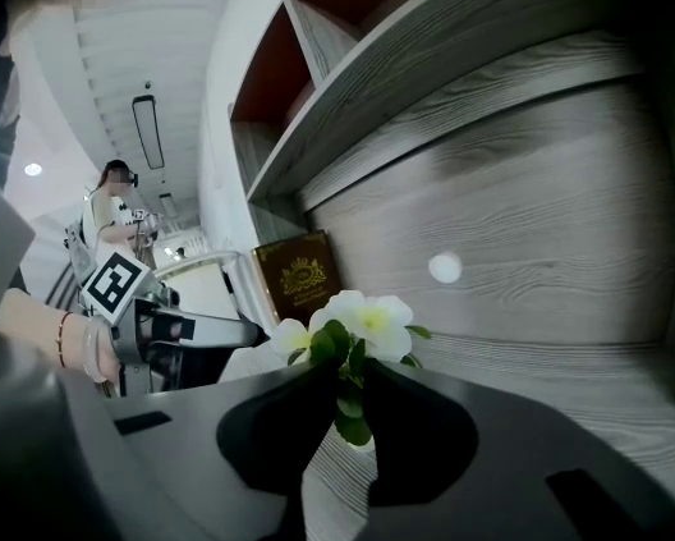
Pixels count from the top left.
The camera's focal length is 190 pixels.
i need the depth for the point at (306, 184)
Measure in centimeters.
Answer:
40.1 centimeters
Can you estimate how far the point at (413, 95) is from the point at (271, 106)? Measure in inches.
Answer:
14.1 inches
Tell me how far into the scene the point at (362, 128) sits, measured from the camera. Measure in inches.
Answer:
8.9 inches
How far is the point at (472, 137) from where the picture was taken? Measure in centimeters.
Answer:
16.2 centimeters
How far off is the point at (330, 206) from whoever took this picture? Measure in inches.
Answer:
15.4 inches
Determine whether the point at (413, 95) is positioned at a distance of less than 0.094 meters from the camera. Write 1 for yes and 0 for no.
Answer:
0
